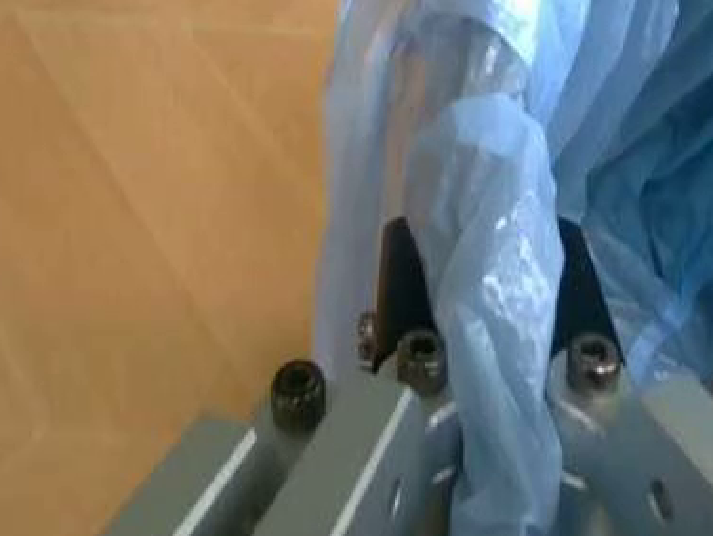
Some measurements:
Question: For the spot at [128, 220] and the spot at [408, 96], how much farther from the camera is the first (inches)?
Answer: Approximately 21.5 inches.

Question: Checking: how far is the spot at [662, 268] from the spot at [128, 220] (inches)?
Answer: Estimated: 20.7 inches.

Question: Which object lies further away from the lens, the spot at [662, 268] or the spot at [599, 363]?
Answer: The spot at [662, 268] sits farther back.

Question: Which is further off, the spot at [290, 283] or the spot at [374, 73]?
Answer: My answer is the spot at [290, 283].

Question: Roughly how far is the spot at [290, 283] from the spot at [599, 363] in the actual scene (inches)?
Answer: Around 21.0 inches.

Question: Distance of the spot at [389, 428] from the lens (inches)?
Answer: It's 3.1 inches away.

